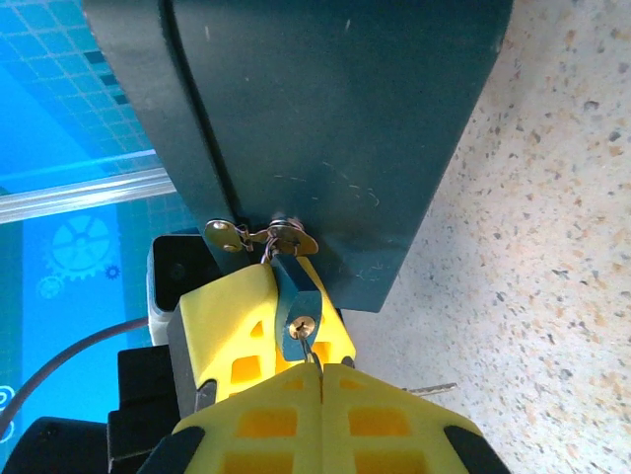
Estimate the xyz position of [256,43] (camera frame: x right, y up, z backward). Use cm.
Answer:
(-1.1, 3.6, -7.0)

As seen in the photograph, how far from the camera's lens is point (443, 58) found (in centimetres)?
7.3

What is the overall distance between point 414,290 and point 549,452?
131mm

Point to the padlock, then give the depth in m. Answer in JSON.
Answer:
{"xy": [298, 314], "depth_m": 0.110}

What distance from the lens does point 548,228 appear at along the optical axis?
0.12 metres

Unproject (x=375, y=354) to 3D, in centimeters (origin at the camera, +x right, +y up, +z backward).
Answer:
(6.9, -13.3, -45.6)

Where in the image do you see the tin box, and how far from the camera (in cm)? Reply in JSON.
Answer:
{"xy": [325, 118], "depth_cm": 8.7}

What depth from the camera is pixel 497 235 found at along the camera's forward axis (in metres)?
0.15

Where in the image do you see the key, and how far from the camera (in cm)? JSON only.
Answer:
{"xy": [308, 349], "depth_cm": 11.6}

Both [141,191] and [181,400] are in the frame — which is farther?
[141,191]

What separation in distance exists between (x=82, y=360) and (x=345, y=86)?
826 millimetres

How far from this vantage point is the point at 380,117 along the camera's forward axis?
8.6cm

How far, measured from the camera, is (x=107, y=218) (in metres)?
0.81

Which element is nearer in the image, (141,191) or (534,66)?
(534,66)

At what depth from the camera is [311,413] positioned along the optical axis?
6.8 centimetres

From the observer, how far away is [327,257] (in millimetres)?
142

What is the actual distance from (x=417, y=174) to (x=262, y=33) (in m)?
0.05

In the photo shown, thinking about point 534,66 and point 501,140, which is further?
point 501,140

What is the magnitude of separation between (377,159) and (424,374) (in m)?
0.23

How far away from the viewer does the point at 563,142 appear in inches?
4.35
